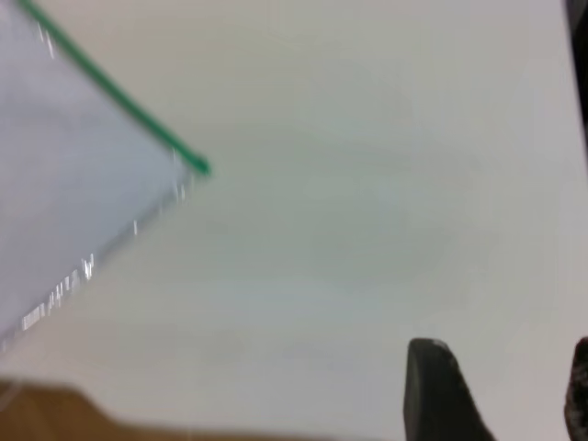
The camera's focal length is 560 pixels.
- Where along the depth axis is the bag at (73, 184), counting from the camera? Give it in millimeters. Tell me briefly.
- Seen from the camera, the bag at (73, 184) lies at a depth of 520 mm.
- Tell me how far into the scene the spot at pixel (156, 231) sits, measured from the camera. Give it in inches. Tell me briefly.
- In camera coordinates, the spot at pixel (156, 231) has a depth of 19.9 in.
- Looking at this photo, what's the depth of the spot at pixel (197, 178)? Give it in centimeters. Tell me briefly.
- From the viewpoint of this photo, the spot at pixel (197, 178) is 52.9 cm away.
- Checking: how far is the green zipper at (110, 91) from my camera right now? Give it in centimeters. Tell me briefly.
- From the viewpoint of this photo, the green zipper at (110, 91) is 56.4 cm away.
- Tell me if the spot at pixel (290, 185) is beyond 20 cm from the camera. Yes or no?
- yes
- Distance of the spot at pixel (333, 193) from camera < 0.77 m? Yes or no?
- yes
